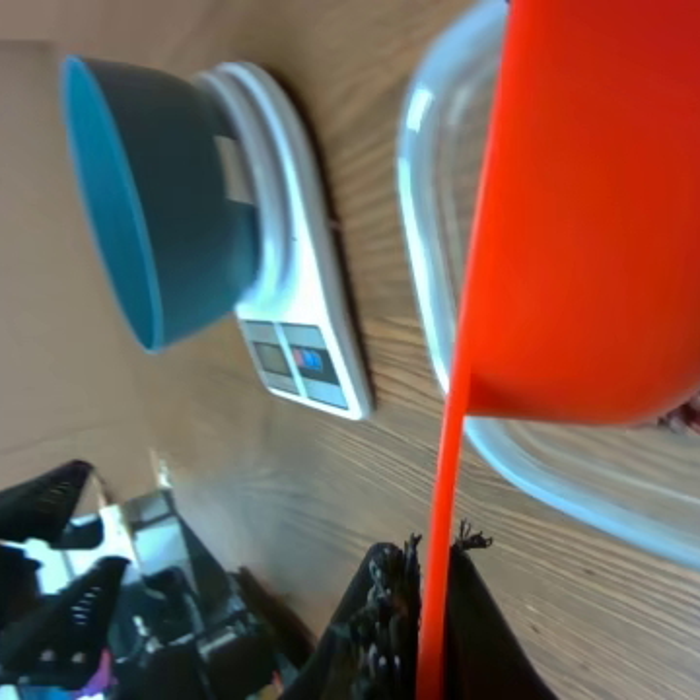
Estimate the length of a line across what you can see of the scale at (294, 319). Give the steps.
True size: about 21.4 cm
Opposite edges: (236, 63), (315, 408)
Size in the image = sqrt((315 - 236)^2 + (408 - 63)^2) = 354 px
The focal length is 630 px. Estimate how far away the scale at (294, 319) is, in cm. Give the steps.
Distance = focal length * true size / size in the image = 630 * 21.4 / 354 = 38.1 cm
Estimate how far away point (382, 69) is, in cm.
29.1
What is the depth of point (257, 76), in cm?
34.9
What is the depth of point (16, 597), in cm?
42.1
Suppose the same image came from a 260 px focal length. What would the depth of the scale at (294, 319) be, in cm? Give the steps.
Distance = focal length * true size / size in the image = 260 * 21.4 / 354 = 15.7 cm
